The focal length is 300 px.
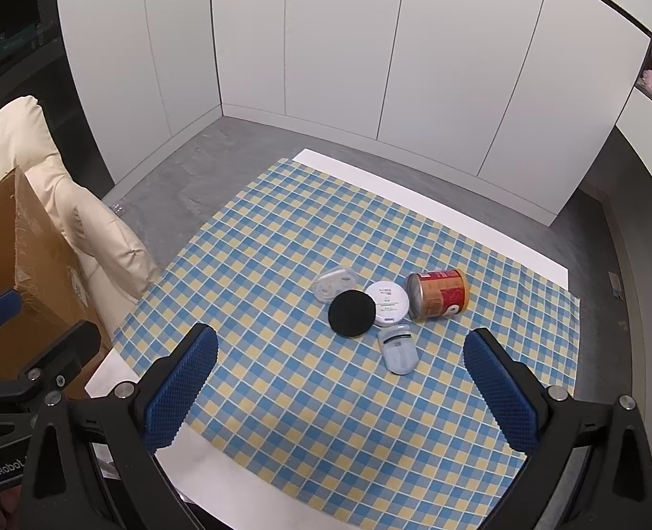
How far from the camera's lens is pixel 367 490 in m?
0.230

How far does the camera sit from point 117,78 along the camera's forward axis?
733mm

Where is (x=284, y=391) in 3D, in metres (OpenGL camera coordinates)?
(-0.044, -0.133, -0.288)

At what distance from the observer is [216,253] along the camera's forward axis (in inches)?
14.94

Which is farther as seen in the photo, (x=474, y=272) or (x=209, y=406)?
(x=474, y=272)

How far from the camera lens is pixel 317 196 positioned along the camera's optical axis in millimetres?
446

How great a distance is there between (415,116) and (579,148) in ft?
2.255

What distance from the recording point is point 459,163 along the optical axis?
108.0 cm

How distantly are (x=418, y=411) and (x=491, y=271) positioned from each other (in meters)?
0.230

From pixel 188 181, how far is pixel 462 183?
3.847ft

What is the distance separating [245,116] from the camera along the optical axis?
1361 mm

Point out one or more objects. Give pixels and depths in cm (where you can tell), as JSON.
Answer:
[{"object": "white table", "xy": [203, 468], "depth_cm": 23.2}, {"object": "black disc", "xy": [350, 314], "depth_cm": 32.3}, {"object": "clear plastic lid", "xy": [334, 286]}, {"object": "white round compact", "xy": [388, 302], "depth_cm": 33.3}, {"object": "blue-and-yellow checked cloth", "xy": [288, 238], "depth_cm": 39.9}]

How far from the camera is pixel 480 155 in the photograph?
3.282 feet

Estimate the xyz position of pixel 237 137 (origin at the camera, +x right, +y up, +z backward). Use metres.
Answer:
(-0.436, 0.607, -1.291)

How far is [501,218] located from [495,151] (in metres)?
0.287

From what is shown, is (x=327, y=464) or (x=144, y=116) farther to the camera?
(x=144, y=116)

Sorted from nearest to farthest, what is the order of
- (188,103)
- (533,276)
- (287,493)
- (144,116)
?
1. (287,493)
2. (533,276)
3. (144,116)
4. (188,103)

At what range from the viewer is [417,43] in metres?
0.773
